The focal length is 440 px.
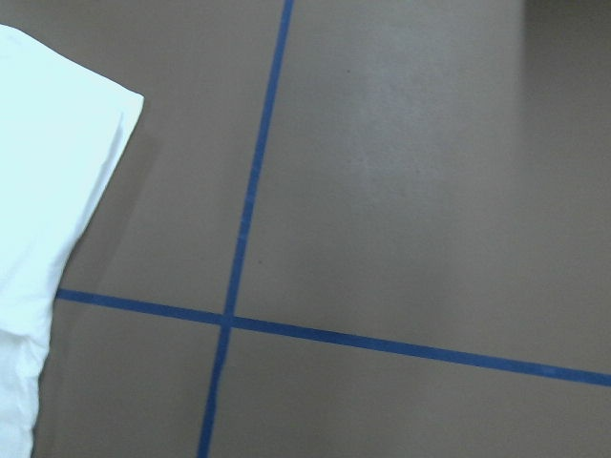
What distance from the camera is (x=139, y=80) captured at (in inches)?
18.33

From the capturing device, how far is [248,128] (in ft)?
1.46

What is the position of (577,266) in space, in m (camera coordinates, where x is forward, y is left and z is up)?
(0.394, -0.242, -0.035)

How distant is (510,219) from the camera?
1.335 ft

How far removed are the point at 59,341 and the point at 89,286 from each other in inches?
2.14

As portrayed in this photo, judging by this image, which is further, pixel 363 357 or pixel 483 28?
pixel 483 28

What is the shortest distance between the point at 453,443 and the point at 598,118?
0.33 m

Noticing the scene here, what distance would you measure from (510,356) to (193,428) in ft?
0.92

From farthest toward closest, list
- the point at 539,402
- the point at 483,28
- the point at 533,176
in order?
the point at 483,28
the point at 533,176
the point at 539,402

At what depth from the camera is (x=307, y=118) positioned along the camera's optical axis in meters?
0.44

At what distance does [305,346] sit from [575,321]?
0.775 feet

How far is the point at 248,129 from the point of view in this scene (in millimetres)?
444

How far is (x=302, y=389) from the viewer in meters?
0.38

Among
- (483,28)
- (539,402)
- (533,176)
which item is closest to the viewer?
(539,402)

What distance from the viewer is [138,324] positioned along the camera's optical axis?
40.3 centimetres

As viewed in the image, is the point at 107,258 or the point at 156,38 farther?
the point at 156,38

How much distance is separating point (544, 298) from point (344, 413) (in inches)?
7.98

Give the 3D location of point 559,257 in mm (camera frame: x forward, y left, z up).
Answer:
(396, -228, -27)

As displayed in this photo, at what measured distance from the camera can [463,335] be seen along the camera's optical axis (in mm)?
385

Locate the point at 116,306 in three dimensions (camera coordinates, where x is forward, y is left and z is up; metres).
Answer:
(0.409, 0.176, -0.073)

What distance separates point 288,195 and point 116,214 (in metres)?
0.17

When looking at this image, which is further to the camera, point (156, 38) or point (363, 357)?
point (156, 38)

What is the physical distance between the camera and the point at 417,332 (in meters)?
0.39
